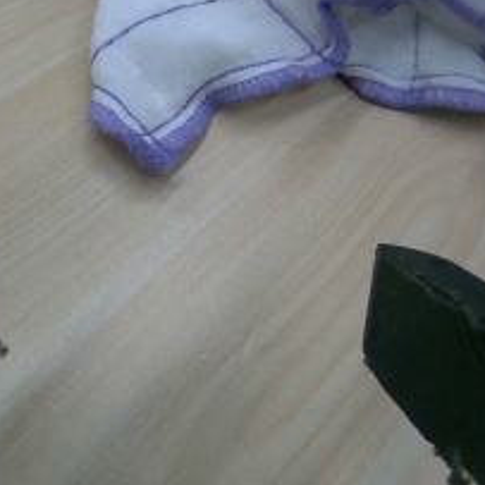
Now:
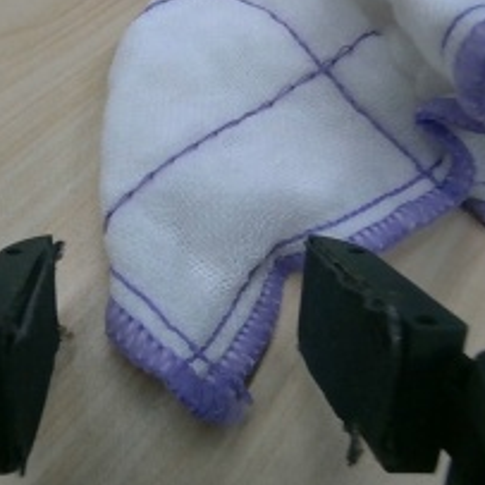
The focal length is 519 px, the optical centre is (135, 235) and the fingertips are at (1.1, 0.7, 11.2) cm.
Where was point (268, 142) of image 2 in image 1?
[207, 17]
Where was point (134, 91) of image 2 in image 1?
out of view
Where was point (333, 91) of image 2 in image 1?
out of view
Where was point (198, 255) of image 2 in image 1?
[153, 84]
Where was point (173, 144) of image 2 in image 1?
[143, 14]
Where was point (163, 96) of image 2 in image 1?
out of view
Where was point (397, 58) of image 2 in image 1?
out of view
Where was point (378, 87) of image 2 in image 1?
out of view
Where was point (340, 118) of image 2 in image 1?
[260, 12]
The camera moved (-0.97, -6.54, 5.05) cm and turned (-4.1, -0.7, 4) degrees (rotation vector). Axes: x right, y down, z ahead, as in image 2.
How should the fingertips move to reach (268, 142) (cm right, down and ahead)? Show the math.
In image 1: (207, 17)
Lens distortion: small
Corrected for the turn = (207, 17) rotated by (4.1, 0.7, -4) degrees = (199, -33)
Shift in y = -33 - 142 = -175 px
Pixels from centre = -33 - 235 = -268 px
Depth = (focal length * move down - pixels from centre * move ahead) / shift = (519 * (-6.54) - (-268) * 5.05) / (-175) = (-3394.26 - (-1353.4)) / (-175) = -2040.86 / (-175) = 11.7 cm
Right of the camera = (x - centre x) * depth / focal length = (268 - 135) * 11.7 / 519 = 3.0 cm
Down from the camera = (y - centre y) * depth / focal length = (142 - 235) * 11.7 / 519 = -2.1 cm
Offset = (right, down, depth) - fingertips = (3.0, -2.1, 11.7) - (1.1, 0.7, 11.2) = (1.9, -2.8, 0.5) cm
Between the fingers? no
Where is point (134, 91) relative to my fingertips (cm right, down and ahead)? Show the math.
In image 1: out of view, so can't triangulate
Depth: about 12.9 cm
Right of the camera = (x - centre x) * depth / focal length = (134 - 135) * 12.9 / 519 = 0.0 cm
Down from the camera = (y - centre y) * depth / focal length = (91 - 235) * 12.9 / 519 = -3.6 cm
Offset = (right, down, depth) - fingertips = (0.0, -3.6, 12.9) - (1.1, 0.7, 11.2) = (-1.1, -4.3, 1.7) cm
Between the fingers? no
